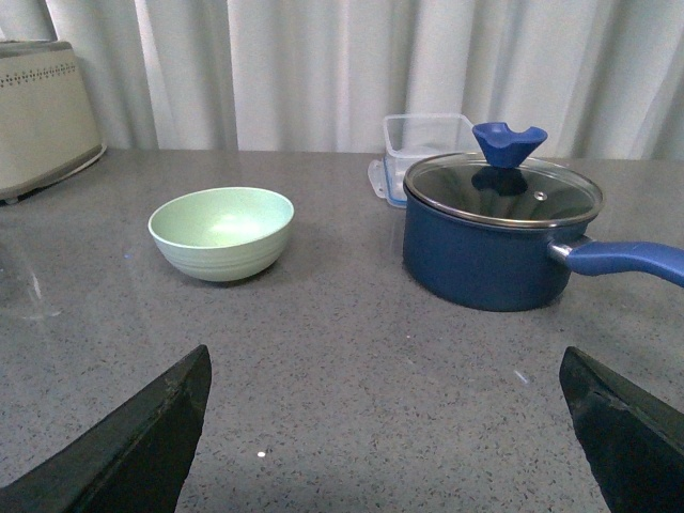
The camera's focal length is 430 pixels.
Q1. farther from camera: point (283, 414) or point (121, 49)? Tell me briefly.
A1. Ranking point (283, 414) and point (121, 49) by depth, the farther comes out as point (121, 49).

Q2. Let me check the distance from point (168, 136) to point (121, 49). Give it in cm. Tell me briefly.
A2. The direct distance between point (168, 136) and point (121, 49) works out to 15.4 cm.

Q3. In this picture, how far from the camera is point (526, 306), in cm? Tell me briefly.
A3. The distance between the lens and point (526, 306) is 36.3 cm.

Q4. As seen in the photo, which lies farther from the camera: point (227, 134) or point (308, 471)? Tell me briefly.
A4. Measured from the camera, the farther of point (227, 134) and point (308, 471) is point (227, 134).

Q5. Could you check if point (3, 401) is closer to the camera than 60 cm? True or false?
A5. true

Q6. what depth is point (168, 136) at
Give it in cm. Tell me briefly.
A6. Relative to the camera, point (168, 136) sits at a depth of 77.3 cm.

